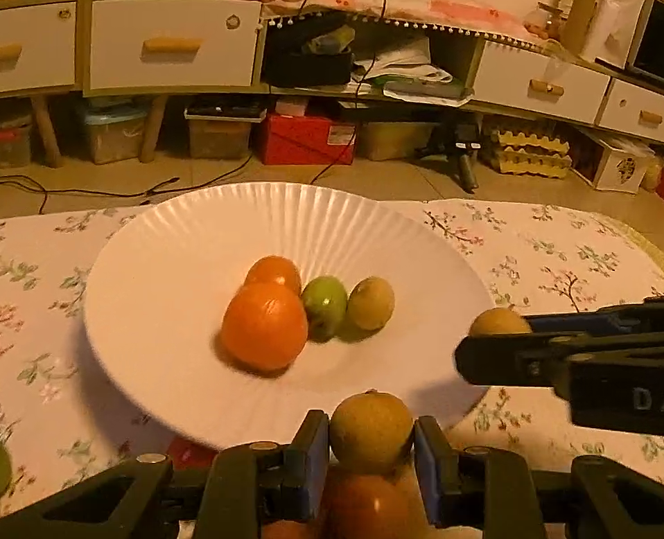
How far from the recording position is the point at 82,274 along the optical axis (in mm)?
296

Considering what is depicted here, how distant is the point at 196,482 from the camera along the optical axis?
0.095 meters

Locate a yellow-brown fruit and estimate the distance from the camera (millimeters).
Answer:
[370,303], 271 millimeters

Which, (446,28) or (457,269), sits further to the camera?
(446,28)

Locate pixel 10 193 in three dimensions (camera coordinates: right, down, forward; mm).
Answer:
(-703, -176, 964)

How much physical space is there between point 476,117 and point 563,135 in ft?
1.114

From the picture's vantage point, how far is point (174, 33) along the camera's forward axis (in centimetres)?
95.9

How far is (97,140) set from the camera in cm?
106.9

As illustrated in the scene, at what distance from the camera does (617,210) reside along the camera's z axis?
140.7cm

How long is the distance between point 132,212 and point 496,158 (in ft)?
4.009

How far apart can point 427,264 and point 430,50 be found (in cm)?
112.2

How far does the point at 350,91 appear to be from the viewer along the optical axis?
3.740ft

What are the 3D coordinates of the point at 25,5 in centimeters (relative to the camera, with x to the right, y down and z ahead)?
(-62.8, -54.4, 81.1)

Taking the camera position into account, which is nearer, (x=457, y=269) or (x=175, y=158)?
(x=457, y=269)

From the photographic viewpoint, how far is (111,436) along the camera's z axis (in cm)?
21.2

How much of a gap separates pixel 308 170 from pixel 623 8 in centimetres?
102.8

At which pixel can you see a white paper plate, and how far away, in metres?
(178, 277), 0.276 metres

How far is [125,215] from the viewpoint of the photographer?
34.8 cm

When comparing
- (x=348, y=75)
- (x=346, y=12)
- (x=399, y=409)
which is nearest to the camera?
(x=399, y=409)
